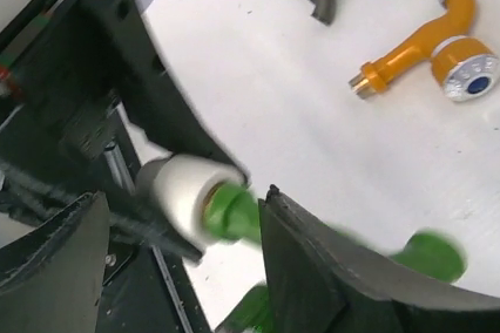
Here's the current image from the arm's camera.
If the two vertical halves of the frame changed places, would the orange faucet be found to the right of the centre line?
No.
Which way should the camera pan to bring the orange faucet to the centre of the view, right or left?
Right.
